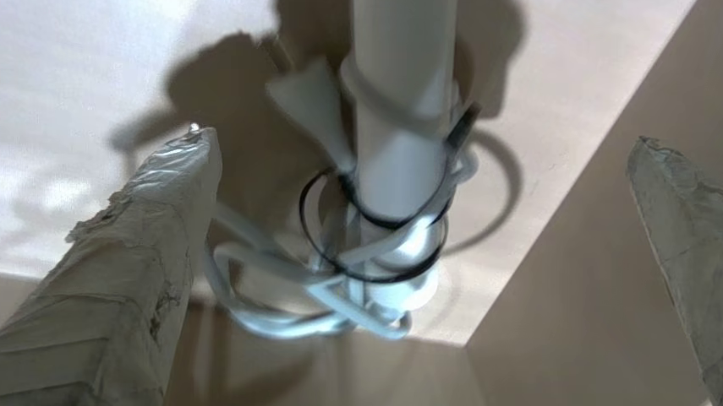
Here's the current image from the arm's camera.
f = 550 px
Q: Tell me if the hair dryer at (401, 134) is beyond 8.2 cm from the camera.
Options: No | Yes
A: Yes
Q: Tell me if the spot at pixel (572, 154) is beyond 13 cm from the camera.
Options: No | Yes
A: Yes
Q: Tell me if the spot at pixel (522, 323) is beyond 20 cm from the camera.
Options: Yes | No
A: Yes
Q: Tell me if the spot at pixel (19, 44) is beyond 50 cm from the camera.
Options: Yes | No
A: No
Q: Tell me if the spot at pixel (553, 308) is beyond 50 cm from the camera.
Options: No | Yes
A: No
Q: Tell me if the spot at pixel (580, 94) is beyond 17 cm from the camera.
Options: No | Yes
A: Yes
